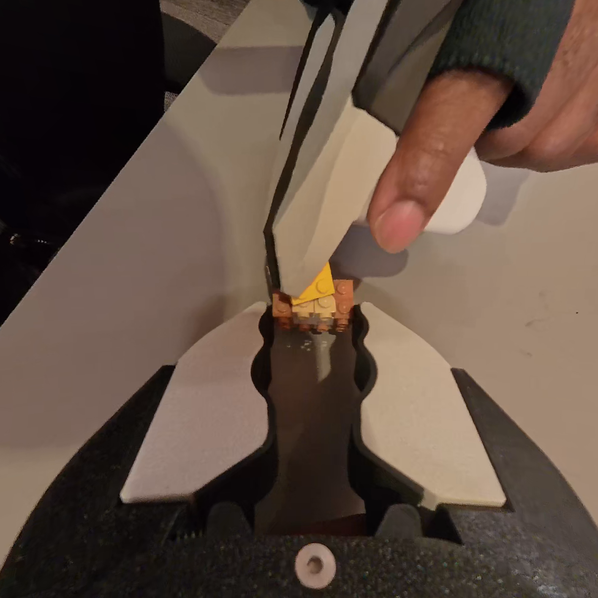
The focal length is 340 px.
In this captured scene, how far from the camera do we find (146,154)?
0.636 feet

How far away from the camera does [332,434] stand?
140 millimetres

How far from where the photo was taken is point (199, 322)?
15.8 cm

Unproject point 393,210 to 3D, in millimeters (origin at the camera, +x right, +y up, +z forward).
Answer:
(25, 23, 92)

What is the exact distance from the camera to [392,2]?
7.6 centimetres

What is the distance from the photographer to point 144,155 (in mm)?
193

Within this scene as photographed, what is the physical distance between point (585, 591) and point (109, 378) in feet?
0.53

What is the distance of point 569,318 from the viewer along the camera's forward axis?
167 mm

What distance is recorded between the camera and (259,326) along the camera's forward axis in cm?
11.2

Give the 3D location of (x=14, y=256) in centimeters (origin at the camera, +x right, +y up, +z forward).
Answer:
(-14.0, 2.0, 17.8)

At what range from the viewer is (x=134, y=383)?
0.480ft

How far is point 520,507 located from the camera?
56mm

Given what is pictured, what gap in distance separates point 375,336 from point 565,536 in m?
0.06

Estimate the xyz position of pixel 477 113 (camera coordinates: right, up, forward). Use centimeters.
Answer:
(4.2, 4.3, 8.3)

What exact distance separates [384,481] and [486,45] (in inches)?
3.71

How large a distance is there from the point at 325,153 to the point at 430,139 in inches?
1.00
